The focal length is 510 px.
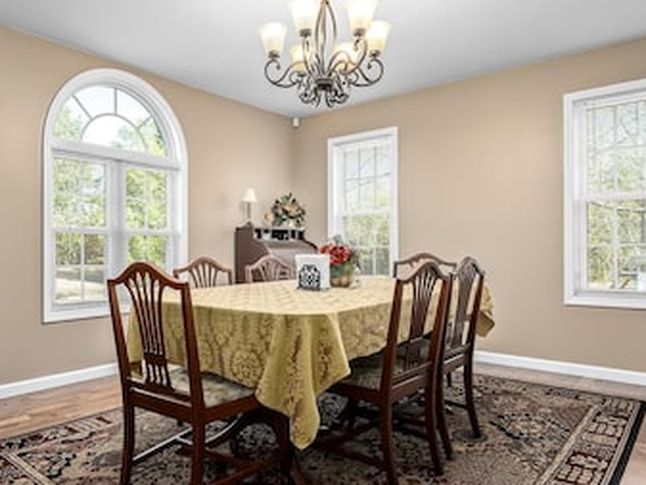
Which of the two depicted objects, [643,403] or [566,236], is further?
[566,236]

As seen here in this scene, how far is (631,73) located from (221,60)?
3.18 m

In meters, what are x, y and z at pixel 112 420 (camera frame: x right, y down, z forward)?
(-1.29, 1.08, 2.94)

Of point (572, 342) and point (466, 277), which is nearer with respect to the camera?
point (466, 277)

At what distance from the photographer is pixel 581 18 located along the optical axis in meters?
3.79

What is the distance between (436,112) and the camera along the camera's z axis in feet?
16.9

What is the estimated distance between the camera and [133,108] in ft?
14.1

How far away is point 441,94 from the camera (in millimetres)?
5111

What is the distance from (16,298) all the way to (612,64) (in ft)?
16.0

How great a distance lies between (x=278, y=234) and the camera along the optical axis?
5443mm

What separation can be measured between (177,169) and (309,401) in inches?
131

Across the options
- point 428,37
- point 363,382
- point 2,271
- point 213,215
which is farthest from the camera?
point 213,215

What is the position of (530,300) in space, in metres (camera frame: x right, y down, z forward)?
(1.71, 0.49, 4.68)

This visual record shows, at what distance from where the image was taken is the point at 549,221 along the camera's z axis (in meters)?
4.61

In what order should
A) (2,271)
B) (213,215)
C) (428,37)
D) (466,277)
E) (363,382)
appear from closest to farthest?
(363,382) → (466,277) → (2,271) → (428,37) → (213,215)

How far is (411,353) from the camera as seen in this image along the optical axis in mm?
2418

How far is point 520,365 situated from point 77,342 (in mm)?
3720

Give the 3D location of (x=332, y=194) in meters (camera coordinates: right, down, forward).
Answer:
(0.06, -0.54, 5.81)

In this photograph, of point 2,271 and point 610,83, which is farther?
point 610,83

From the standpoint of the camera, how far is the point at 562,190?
4545mm

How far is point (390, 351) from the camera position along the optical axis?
213cm

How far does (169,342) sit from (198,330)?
189 millimetres

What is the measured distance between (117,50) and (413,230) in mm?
3194
